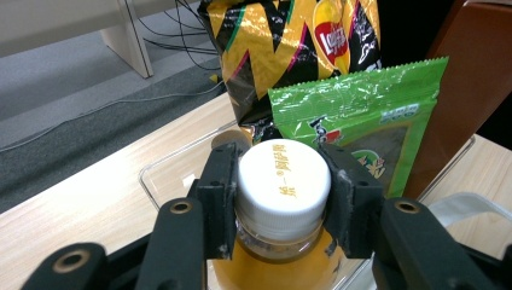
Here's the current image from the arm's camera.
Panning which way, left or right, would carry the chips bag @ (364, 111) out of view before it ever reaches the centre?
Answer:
left
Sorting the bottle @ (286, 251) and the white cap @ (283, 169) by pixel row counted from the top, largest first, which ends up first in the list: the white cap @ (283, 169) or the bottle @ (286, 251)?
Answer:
the bottle
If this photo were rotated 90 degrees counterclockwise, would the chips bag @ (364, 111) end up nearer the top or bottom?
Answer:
top
